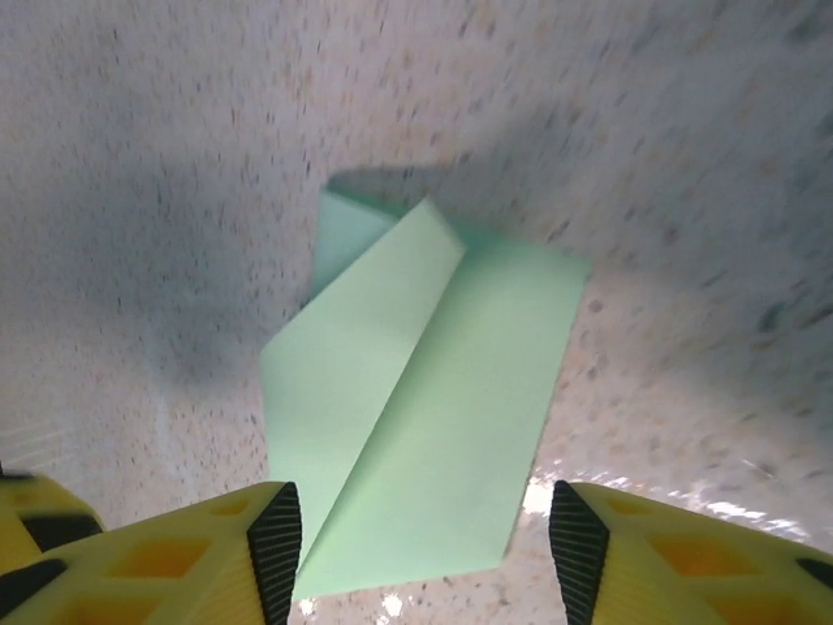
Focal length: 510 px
[request] Measure how far the paper located at (409, 383) is from the gripper's fingertips. Report lengths in centimetres. Reply in plain English.
[reply] The paper located at (409, 383) is located 7.2cm from the end effector's fingertips.
